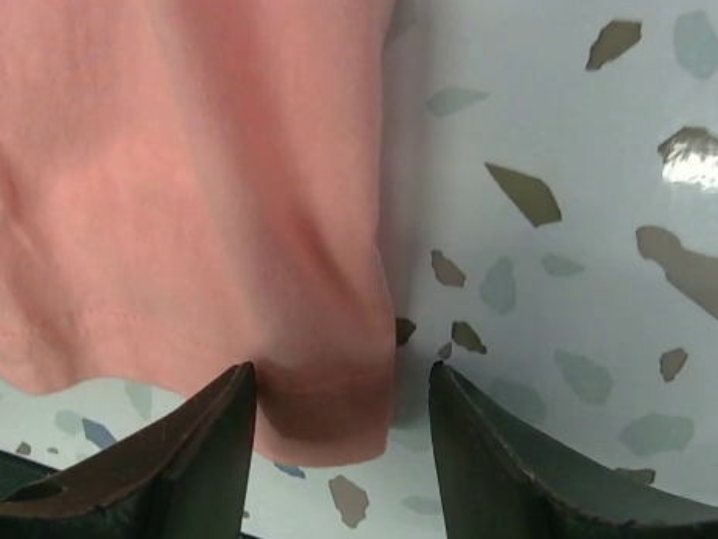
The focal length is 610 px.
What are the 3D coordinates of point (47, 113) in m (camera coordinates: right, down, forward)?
(-0.073, -0.036, 0.143)

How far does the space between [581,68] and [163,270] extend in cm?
10.4

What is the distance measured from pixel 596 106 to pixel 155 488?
99 millimetres

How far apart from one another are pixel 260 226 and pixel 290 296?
0.055 ft

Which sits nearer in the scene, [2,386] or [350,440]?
[350,440]

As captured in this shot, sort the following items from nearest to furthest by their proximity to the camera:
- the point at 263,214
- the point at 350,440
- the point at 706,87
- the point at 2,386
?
the point at 706,87 → the point at 263,214 → the point at 350,440 → the point at 2,386

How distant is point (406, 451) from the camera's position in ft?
0.541

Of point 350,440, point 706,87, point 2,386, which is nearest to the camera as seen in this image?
point 706,87

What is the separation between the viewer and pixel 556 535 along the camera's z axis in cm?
5.8

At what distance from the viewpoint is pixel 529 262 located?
0.432ft

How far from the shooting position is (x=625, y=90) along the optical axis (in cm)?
11.2

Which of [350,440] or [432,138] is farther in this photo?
[350,440]

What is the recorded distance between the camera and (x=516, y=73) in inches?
4.59

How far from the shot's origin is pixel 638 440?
14.2cm

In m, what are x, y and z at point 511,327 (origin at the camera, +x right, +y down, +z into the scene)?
(0.035, 0.013, 0.139)

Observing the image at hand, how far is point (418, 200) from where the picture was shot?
0.133 metres

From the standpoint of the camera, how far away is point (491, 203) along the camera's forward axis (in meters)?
0.129

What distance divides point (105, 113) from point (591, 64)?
10.5 centimetres

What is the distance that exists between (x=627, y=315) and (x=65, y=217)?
13.5cm

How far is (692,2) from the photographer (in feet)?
0.341

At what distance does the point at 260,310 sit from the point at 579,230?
7.1cm

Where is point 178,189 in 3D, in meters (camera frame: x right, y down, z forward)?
(-0.042, -0.018, 0.142)

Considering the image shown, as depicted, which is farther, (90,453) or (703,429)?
(90,453)
